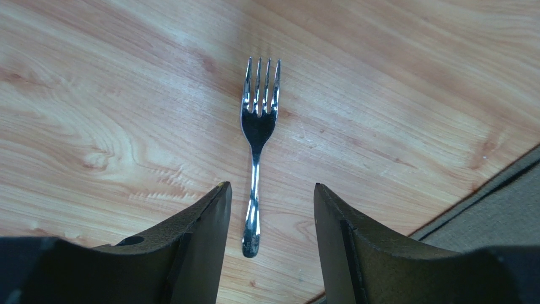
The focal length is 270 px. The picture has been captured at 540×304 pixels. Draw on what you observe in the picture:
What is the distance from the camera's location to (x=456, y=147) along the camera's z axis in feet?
0.661

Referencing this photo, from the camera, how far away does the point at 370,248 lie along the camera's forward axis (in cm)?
6.4

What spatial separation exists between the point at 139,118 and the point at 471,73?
216 mm

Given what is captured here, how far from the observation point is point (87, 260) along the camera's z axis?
0.130ft

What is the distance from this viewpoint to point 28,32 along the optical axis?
0.484 ft

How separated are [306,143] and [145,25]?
4.74 inches

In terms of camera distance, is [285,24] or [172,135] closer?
[285,24]

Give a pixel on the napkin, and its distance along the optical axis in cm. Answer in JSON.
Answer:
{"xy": [501, 215], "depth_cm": 23.8}

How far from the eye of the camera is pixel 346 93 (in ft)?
0.579

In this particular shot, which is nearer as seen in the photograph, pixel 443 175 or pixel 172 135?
pixel 172 135

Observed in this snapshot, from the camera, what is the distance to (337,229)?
0.093m

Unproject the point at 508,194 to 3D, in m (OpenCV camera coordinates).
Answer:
(0.197, 0.034, 0.227)

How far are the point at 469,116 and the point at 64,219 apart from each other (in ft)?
1.005

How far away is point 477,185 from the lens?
0.723 feet

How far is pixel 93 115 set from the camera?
0.171 metres

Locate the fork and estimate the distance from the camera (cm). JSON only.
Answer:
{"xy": [256, 139], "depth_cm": 18.5}

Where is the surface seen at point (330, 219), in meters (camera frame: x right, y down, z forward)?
(0.021, 0.024, 0.104)

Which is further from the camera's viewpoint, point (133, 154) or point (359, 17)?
point (133, 154)

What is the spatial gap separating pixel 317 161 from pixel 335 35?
8.5 cm
